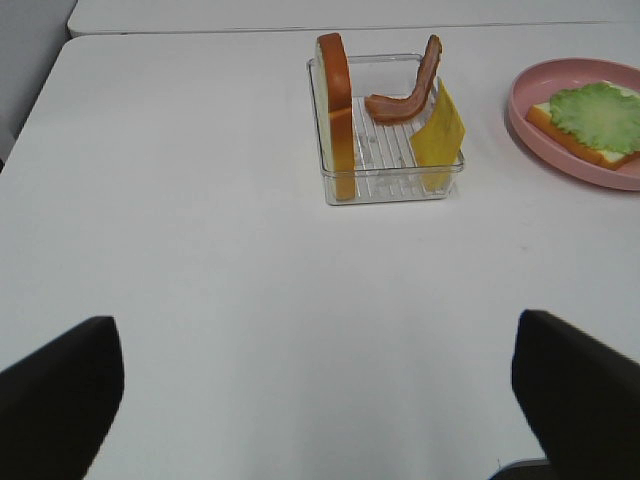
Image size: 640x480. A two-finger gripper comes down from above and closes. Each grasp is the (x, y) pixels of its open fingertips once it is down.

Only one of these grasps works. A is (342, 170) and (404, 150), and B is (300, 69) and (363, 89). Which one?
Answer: B

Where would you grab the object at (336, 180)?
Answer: [[315, 97], [354, 92]]

